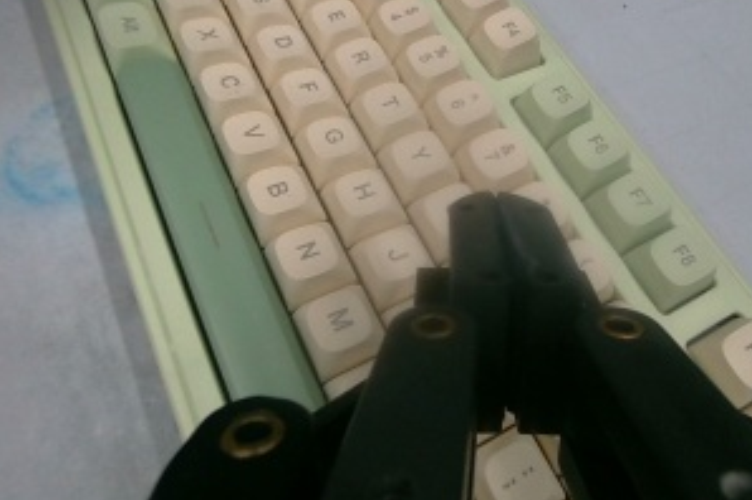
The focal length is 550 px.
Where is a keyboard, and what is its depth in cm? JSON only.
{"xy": [326, 82], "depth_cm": 15.6}
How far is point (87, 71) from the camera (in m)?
0.154
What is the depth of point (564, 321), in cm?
8.0
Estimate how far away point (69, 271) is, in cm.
14.7
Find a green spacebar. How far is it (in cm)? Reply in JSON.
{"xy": [263, 367], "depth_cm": 11.8}
